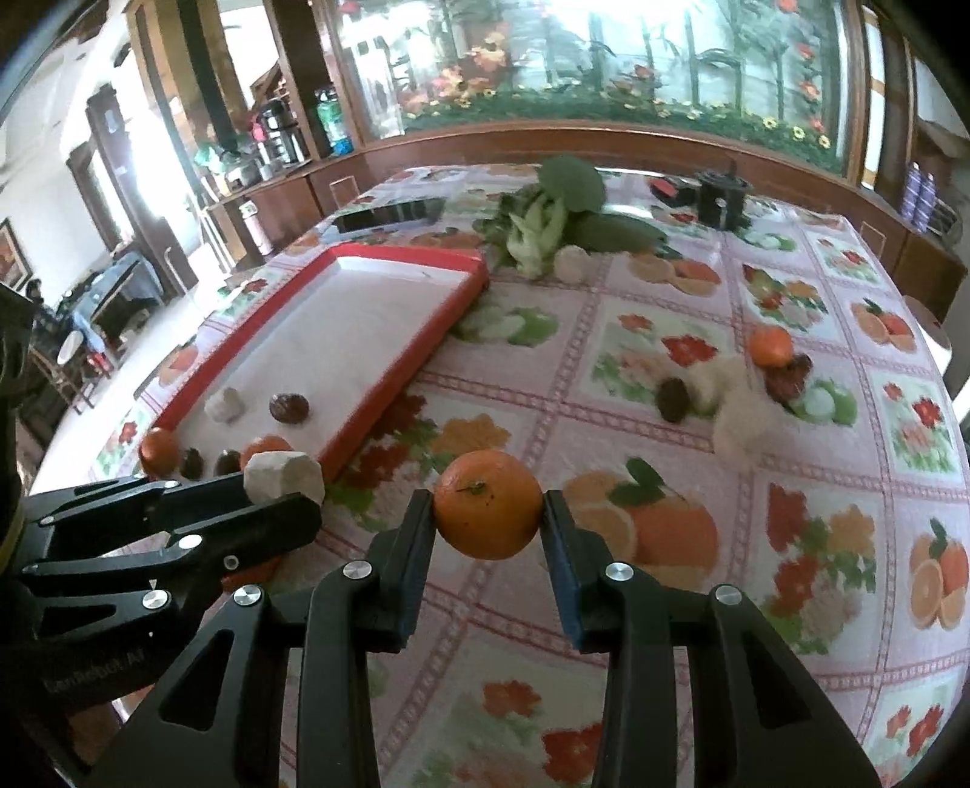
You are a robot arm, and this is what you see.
1. To get to the dark round fruit seen at (291, 408), must the orange seen at (486, 496) move right or left in the picture?
left
2. Taking the orange seen at (486, 496) as the reference, is the dark round fruit seen at (291, 408) farther or closer from the camera's point of view?
farther
3. Does the orange seen at (486, 496) measure under 6.1 cm across? Return a boolean.
True
